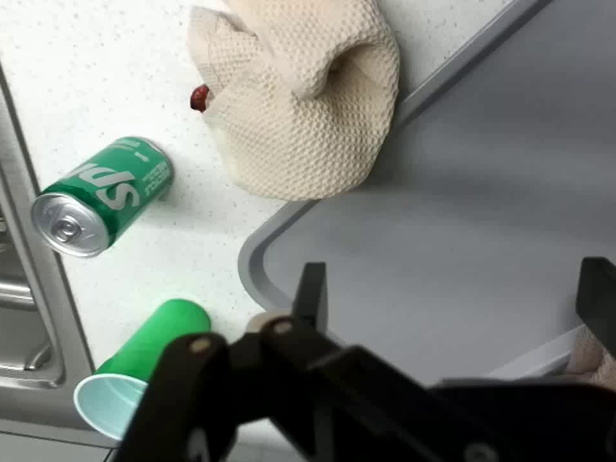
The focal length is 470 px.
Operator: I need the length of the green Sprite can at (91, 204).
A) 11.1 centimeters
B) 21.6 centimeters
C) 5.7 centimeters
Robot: A
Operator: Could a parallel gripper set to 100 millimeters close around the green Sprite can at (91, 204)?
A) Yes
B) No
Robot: A
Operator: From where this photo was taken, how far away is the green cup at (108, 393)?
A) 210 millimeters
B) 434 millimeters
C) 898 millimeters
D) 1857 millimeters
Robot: B
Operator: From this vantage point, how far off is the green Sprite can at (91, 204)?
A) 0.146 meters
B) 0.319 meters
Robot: B
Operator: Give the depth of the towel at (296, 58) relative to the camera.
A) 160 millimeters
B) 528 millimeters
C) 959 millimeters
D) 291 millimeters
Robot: D
